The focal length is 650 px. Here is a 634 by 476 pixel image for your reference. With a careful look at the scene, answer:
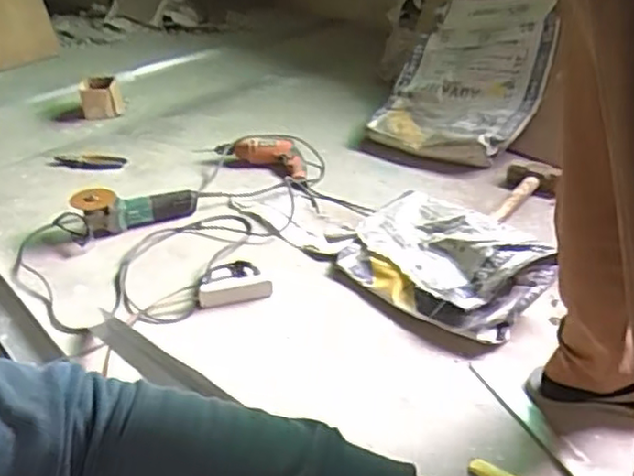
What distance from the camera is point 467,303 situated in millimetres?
1168

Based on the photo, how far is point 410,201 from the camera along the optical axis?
151.0 centimetres

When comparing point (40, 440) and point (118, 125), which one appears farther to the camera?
point (118, 125)

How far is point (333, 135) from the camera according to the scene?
2.07m

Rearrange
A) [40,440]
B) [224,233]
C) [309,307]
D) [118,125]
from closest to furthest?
[40,440]
[309,307]
[224,233]
[118,125]

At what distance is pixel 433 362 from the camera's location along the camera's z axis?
1149 mm

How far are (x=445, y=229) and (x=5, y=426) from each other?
115.0cm

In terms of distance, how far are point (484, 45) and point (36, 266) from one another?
4.506 ft

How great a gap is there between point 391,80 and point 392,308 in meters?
1.35

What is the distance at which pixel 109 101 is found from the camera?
7.062 ft

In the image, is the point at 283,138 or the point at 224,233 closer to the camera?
the point at 224,233

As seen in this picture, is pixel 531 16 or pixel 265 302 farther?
pixel 531 16

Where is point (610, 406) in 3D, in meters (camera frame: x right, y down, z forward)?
(0.443, 0.255, 0.985)

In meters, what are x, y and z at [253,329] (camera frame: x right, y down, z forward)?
(-0.124, 0.180, 1.275)

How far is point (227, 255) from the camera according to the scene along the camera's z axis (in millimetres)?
1446

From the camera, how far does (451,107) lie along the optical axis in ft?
6.22

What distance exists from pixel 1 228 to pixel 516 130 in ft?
4.33

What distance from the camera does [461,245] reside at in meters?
1.27

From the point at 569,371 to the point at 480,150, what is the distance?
806mm

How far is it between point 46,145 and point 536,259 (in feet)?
5.00

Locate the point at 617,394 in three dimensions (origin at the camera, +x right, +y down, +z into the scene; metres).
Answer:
(0.448, 0.233, 0.974)

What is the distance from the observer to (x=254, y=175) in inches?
68.54

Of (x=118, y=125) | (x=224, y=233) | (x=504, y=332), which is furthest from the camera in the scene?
(x=118, y=125)
